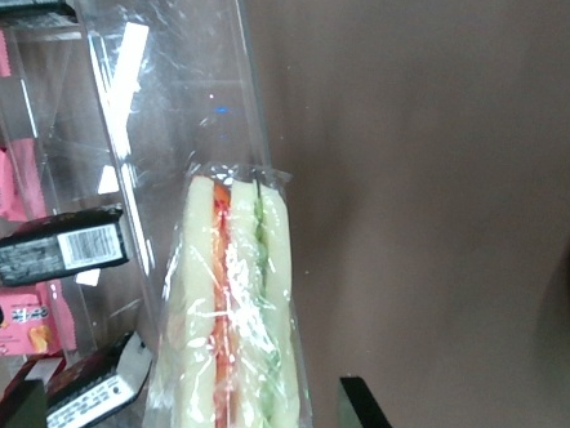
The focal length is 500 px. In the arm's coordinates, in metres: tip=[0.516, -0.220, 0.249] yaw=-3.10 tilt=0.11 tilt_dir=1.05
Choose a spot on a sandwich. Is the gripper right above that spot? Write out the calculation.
Sandwich: pixel (230, 355)
Where the gripper would land: (210, 317)
Gap right in the image ~ 0.008 m
Gap up in the image ~ -0.013 m
Image right, in the arm's axes = (cos(yaw), sin(yaw)) = (cos(-3.10), sin(-3.10)) = (-0.999, -0.042)
Image up, in the arm's axes = (-sin(yaw), cos(yaw)) = (0.042, -0.999)
Move = gap right * image right + gap up * image up = 0.008 * (-0.999, -0.042) + (-0.013) * (0.042, -0.999) = (-0.009, 0.013) m
Goal = tip + move = (0.516, -0.220) + (-0.009, 0.013) = (0.507, -0.207) m
Distance to move = sqrt((-0.009)**2 + 0.013**2) = 0.016 m
Lined up (within 0.02 m)? 0.016 < 0.02, so yes
